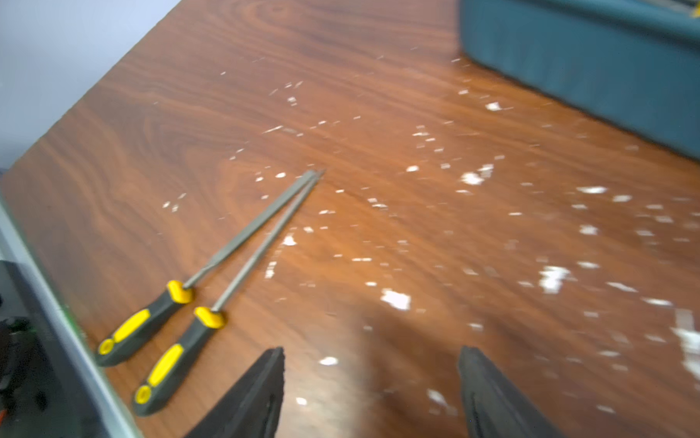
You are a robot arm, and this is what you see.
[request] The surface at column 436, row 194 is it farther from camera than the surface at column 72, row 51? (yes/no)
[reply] no
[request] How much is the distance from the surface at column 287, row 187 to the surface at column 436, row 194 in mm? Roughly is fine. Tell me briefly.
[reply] Roughly 111 millimeters.
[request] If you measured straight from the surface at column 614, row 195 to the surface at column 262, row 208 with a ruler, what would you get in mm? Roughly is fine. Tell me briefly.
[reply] Just about 222 millimeters.
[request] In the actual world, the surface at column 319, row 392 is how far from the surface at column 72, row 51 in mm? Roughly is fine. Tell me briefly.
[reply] About 509 millimeters apart.
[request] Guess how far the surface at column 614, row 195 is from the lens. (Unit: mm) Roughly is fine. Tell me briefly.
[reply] It's roughly 142 millimeters from the lens.
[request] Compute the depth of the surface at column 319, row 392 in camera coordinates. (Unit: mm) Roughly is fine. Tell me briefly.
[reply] Looks like 141 millimeters.
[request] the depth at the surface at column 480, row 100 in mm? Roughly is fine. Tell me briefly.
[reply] About 190 millimeters from the camera.
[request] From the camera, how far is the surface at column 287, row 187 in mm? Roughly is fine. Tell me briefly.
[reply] It's 204 millimeters away.
